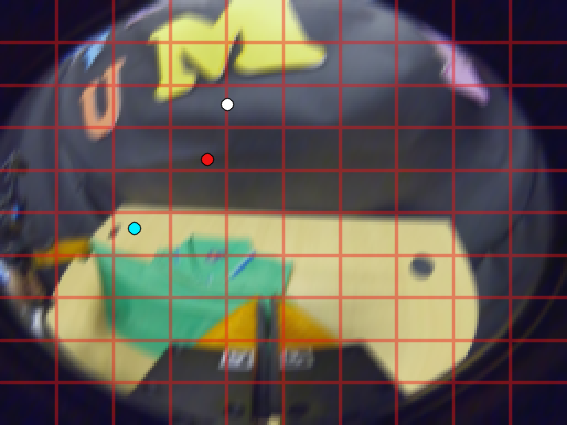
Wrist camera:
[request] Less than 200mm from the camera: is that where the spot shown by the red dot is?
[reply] nope
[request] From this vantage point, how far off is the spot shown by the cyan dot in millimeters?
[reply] 460mm
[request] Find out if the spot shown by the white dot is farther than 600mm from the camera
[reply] nope
